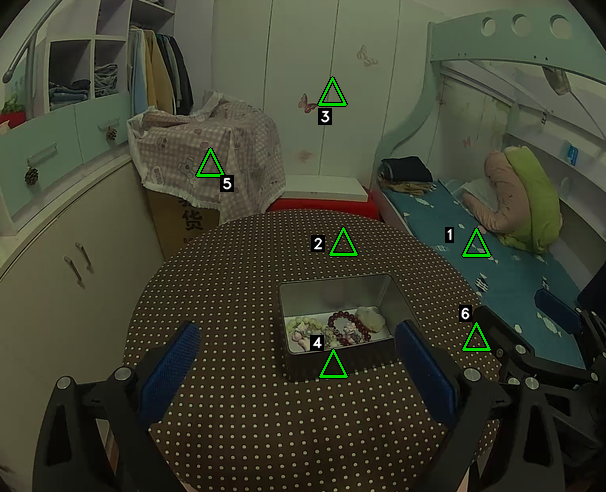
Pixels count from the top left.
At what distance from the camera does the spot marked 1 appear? It's roughly 1.060 metres from the lens.
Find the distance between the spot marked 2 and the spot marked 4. About 0.279 metres, straight-line.
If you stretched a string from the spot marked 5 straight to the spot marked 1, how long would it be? 1.306 metres
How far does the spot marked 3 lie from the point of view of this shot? That's 1.342 metres.
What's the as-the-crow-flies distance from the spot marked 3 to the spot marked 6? Approximately 1.543 metres.
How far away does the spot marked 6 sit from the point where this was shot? Roughly 0.292 metres from the viewpoint.
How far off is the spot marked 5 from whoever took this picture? Approximately 0.826 metres.
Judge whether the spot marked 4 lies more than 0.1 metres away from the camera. yes
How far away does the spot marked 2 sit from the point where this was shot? The depth is 0.474 metres.
